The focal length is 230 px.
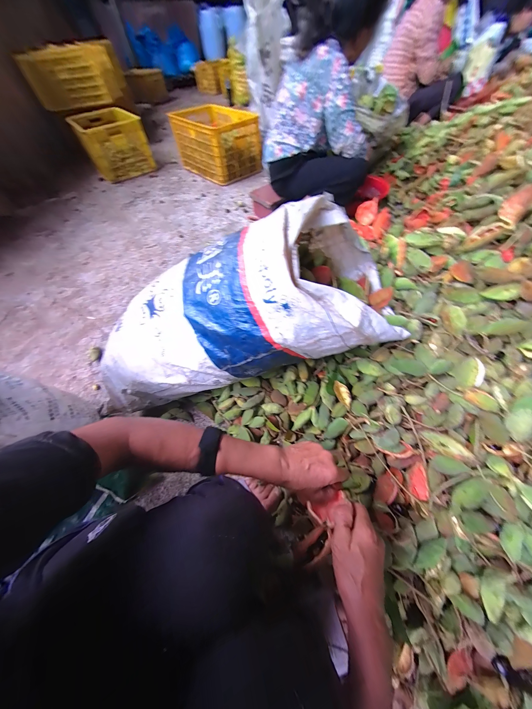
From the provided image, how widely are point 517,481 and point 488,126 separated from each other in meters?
1.774

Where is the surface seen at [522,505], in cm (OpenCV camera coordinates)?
(48.1, 28.2, 42.4)

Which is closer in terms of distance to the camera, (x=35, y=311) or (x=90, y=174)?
(x=35, y=311)

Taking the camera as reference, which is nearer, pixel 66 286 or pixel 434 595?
pixel 434 595

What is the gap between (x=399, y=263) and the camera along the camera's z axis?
0.644m

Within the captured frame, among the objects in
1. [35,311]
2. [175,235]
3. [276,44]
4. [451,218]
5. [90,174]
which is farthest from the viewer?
[90,174]

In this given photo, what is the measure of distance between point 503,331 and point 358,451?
0.435m

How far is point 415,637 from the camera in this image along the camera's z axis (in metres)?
0.385

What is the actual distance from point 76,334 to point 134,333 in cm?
60.1

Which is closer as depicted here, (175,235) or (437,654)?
(437,654)

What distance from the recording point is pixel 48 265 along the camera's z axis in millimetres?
1254

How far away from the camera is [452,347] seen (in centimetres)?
53.7

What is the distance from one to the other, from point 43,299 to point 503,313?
1.729 metres

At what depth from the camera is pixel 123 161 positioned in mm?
1970

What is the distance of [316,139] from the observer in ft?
3.426

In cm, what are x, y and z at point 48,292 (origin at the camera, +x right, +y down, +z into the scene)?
(-110.4, -31.2, 114.9)

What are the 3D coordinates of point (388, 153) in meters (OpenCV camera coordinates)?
(0.933, -1.530, 1.725)

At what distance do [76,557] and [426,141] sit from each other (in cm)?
238.7

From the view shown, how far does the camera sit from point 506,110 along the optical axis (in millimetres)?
1170

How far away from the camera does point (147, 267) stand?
117.7cm

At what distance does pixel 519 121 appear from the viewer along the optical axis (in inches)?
44.32

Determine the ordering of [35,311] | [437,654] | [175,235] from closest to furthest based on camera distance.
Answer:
[437,654] → [35,311] → [175,235]

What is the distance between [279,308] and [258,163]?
2093 millimetres
